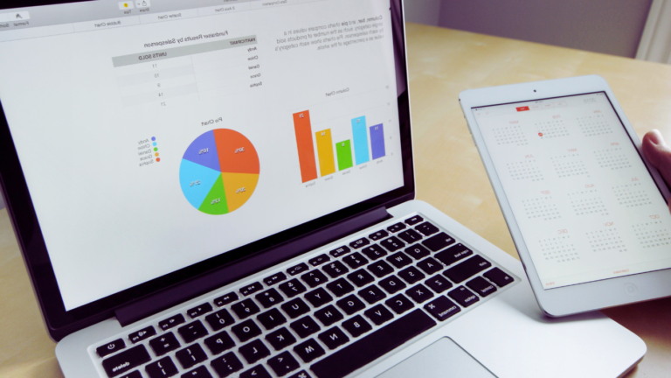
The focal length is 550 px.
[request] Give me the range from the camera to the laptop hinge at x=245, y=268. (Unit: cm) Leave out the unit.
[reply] 42.2
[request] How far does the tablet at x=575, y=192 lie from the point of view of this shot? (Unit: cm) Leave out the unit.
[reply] 42.7
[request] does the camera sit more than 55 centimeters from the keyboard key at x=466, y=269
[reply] nope
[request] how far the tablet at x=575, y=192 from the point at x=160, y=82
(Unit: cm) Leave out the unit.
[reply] 31.8
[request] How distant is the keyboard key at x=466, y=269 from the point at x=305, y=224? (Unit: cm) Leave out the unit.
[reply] 13.2
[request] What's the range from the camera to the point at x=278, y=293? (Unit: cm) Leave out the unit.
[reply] 40.0
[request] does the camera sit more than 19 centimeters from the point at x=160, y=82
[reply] yep
